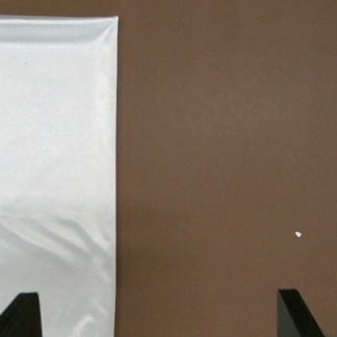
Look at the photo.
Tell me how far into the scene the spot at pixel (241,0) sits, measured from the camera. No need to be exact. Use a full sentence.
From the viewpoint of this photo, the spot at pixel (241,0) is 649 mm away.
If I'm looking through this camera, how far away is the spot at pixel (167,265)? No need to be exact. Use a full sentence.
The range from the camera to the spot at pixel (167,265) is 673 mm.
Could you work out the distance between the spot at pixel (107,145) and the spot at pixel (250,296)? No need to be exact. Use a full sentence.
The actual distance between the spot at pixel (107,145) and the spot at pixel (250,296) is close to 345 mm.
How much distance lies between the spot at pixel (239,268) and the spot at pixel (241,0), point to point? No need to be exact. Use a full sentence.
A string stretched from the spot at pixel (239,268) to the spot at pixel (241,0) would measure 446 mm.
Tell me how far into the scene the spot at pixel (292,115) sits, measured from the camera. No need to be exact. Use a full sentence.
In this image, the depth of the spot at pixel (292,115) is roughly 658 mm.
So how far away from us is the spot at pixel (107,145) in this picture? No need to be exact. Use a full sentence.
Measured from the camera, the spot at pixel (107,145) is 662 mm away.
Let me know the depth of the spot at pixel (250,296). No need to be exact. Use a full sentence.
The scene depth at the spot at pixel (250,296) is 673 mm.
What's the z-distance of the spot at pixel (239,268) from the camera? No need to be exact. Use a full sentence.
The scene depth at the spot at pixel (239,268) is 671 mm.
